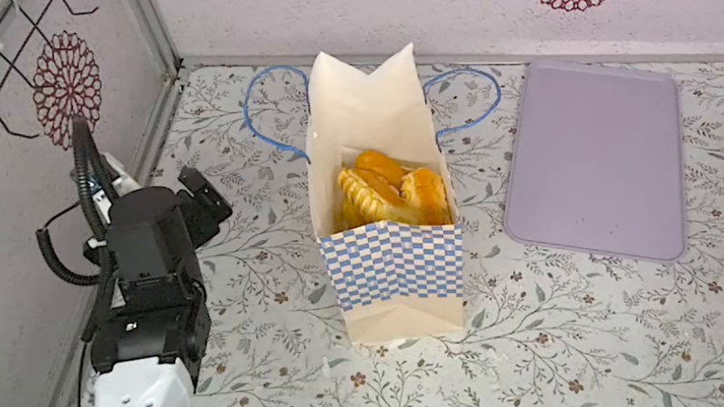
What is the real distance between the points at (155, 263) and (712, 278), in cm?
73.2
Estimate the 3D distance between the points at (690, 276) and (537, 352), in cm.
25.2
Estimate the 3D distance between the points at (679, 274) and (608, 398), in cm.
21.6
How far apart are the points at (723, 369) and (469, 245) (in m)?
0.38
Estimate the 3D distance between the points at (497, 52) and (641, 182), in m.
0.38
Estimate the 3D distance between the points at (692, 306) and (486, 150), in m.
0.39
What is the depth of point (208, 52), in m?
1.27
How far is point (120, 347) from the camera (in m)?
0.55
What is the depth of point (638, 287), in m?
0.96
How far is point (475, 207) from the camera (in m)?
1.04
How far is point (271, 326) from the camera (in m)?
0.92
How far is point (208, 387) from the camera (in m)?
0.87
